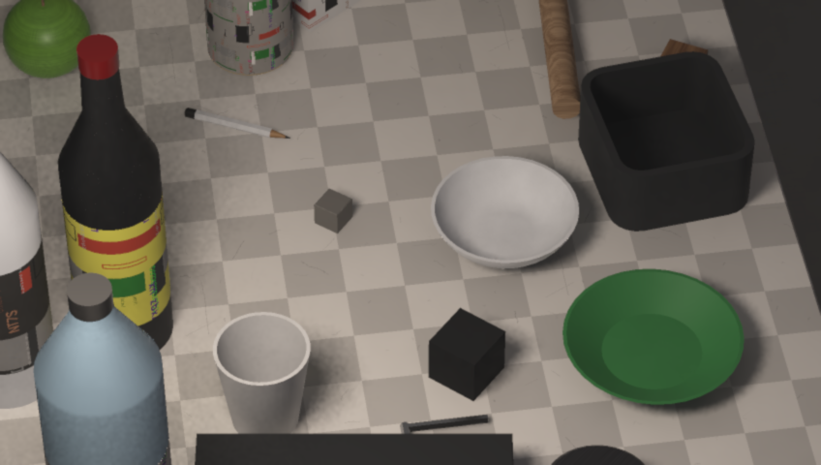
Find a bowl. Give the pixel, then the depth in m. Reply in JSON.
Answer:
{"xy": [504, 211], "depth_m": 2.562}

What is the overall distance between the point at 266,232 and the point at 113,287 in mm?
198

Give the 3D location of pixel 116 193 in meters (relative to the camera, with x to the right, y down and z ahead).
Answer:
(-0.217, -0.029, 2.320)

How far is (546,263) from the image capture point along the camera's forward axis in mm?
2528

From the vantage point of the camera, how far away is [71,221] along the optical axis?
7.740 ft

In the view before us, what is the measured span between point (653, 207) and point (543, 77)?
198 millimetres

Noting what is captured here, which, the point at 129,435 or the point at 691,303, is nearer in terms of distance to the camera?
the point at 129,435

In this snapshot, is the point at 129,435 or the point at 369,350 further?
the point at 369,350

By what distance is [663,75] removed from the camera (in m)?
2.608

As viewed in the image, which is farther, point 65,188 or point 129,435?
point 65,188

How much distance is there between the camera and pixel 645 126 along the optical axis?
2.631 m

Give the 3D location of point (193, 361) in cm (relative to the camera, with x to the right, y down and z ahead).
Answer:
(-17.0, 10.1, 245.6)

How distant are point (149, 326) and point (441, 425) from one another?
241 millimetres

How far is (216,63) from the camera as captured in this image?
105.54 inches

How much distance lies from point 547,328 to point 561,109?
236 millimetres

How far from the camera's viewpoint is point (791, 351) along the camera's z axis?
8.080ft

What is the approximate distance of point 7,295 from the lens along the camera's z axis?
2.333 metres

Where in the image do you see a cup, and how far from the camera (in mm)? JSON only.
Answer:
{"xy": [262, 371], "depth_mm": 2417}

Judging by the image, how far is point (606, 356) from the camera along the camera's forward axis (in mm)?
2454
